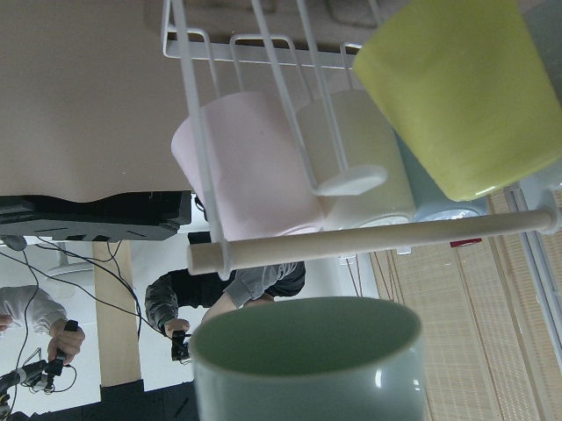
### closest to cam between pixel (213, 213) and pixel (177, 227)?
Pixel (213, 213).

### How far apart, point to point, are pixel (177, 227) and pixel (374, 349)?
~0.530 m.

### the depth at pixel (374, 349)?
~0.165 m.

